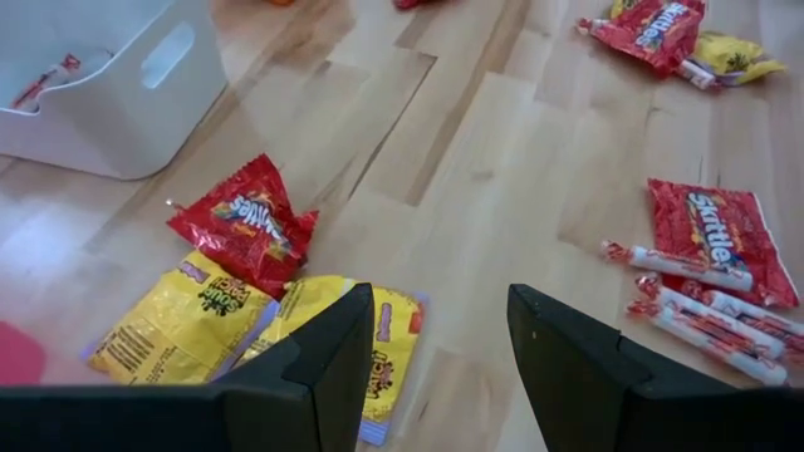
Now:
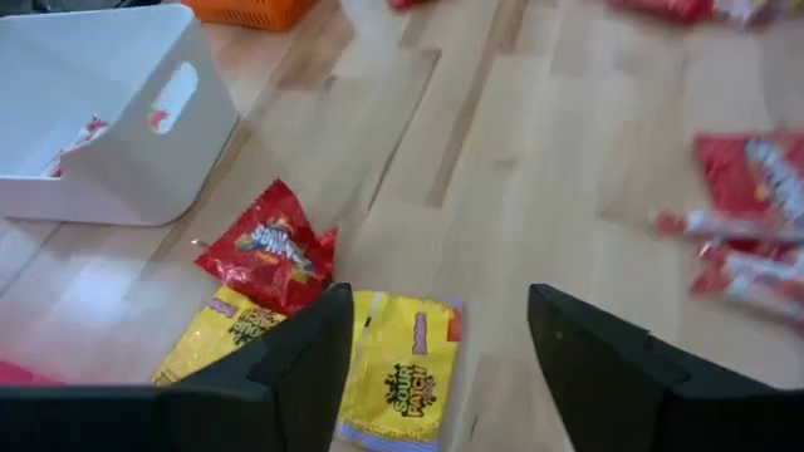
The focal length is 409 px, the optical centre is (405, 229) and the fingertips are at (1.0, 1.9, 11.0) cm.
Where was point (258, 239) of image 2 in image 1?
[236, 209]
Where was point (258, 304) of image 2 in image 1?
[230, 273]
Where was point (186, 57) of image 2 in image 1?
[186, 16]
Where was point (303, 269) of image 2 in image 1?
[280, 246]
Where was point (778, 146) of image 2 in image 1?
[714, 199]
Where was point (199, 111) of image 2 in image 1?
[190, 72]
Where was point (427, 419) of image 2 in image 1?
[382, 401]
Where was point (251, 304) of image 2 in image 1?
[223, 272]
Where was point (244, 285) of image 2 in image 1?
[217, 253]
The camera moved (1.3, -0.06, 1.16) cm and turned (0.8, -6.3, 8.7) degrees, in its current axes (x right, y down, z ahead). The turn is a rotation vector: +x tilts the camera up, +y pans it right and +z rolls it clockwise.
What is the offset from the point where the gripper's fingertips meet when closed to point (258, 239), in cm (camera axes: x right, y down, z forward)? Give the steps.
Same point in image 1: (236, 209)
Lens distortion: small
Corrected for the turn = (236, 209) rotated by (-0.8, 6.3, -8.7) degrees = (286, 237)
Shift in x = 286 - 258 = 28 px
Pixels from centre = 286 - 405 = -119 px
Depth = (focal length × move right - pixels from centre × move ahead) / shift = (409 × 1.3 - (-119) × 1.16) / 28 = (531.7 - (-138.04)) / 28 = 669.74 / 28 = 23.9 cm
Right of the camera = (x - centre x) × depth / focal length = (258 - 405) × 23.9 / 409 = -8.6 cm
Down from the camera = (y - centre y) × depth / focal length = (239 - 229) × 23.9 / 409 = 0.6 cm
Offset = (right, down, depth) - fingertips = (-8.6, 0.6, 23.9) - (1.0, 1.9, 11.0) = (-9.6, -1.3, 12.9) cm
Between the fingers? no
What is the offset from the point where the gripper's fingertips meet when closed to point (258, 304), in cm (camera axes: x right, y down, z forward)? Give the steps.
Same point in image 1: (230, 273)
Lens distortion: small
Corrected for the turn = (230, 273) rotated by (-0.8, 6.3, -8.7) degrees = (289, 299)
Shift in x = 289 - 258 = 31 px
Pixels from centre = 289 - 405 = -116 px
Depth = (focal length × move right - pixels from centre × move ahead) / shift = (409 × 1.3 - (-116) × 1.16) / 31 = (531.7 - (-134.56)) / 31 = 666.26 / 31 = 21.5 cm
Right of the camera = (x - centre x) × depth / focal length = (258 - 405) × 21.5 / 409 = -7.7 cm
Down from the camera = (y - centre y) × depth / focal length = (304 - 229) × 21.5 / 409 = 3.9 cm
Offset = (right, down, depth) - fingertips = (-7.7, 3.9, 21.5) - (1.0, 1.9, 11.0) = (-8.7, 2.0, 10.5) cm
Between the fingers? no
